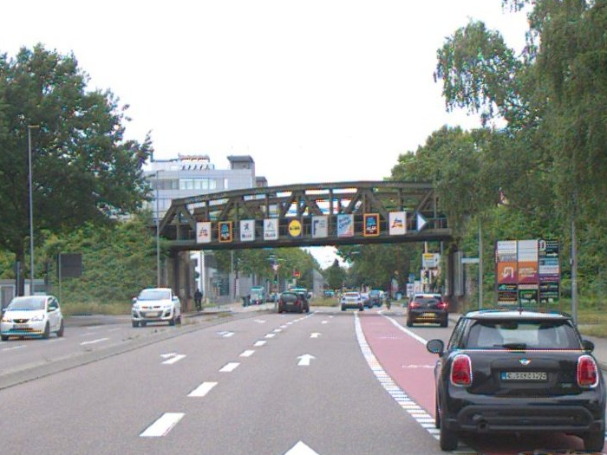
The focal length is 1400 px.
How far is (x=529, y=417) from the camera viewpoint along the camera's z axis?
13353 mm

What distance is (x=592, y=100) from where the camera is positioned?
41.3 m

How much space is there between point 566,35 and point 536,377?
3175cm

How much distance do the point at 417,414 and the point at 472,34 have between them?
50.3 meters

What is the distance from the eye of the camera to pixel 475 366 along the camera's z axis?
1368cm

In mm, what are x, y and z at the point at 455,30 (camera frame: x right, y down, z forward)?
(7518, -9235, 69555)

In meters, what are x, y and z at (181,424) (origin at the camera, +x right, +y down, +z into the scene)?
(-1.44, 2.22, 16.46)

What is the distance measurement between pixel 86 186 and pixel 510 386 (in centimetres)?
6691

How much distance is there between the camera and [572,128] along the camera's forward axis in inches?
1671

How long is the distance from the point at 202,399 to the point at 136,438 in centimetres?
515

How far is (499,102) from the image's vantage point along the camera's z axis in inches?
2547

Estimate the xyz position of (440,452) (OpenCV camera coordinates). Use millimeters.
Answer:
(1369, 2150, 13956)

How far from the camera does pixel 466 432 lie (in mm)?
13634

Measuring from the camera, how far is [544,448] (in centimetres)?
1428

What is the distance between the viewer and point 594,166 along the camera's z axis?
4290 centimetres

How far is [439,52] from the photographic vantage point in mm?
65441

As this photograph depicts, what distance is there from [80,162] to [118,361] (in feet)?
163
